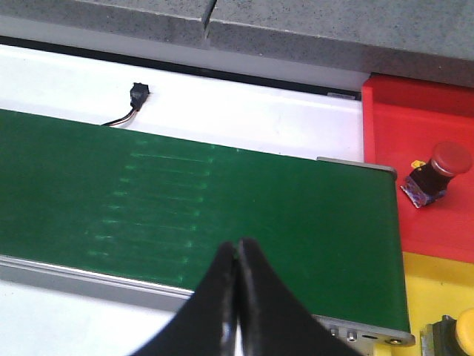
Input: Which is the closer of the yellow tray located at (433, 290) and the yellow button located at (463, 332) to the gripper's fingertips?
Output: the yellow button
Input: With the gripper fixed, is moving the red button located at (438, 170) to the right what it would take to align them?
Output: no
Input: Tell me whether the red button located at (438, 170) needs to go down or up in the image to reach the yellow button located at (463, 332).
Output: down
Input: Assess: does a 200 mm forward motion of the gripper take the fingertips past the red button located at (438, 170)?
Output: no
